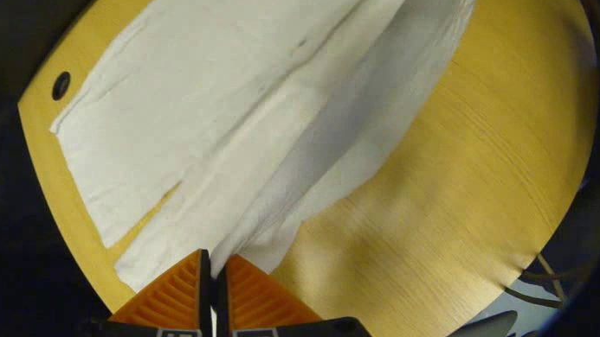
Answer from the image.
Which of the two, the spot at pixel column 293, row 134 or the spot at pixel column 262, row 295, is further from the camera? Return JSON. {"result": "spot at pixel column 293, row 134"}
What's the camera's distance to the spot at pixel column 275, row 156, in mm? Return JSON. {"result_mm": 211}
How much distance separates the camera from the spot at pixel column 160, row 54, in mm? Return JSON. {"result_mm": 233}
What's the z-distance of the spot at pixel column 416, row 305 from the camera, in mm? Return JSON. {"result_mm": 187}
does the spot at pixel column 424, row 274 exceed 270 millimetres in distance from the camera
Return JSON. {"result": false}
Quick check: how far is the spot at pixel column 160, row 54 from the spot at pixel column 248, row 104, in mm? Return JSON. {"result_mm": 123}
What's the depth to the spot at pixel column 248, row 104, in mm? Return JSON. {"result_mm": 216}
